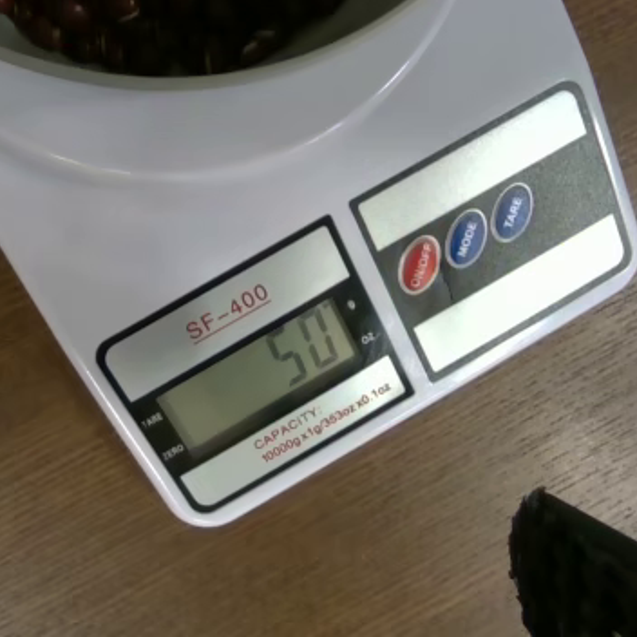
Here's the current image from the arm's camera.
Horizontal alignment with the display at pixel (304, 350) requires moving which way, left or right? right
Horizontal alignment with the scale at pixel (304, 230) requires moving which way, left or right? right
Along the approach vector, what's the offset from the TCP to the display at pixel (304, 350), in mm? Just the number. 64
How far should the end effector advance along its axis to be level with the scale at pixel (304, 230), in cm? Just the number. 7.1
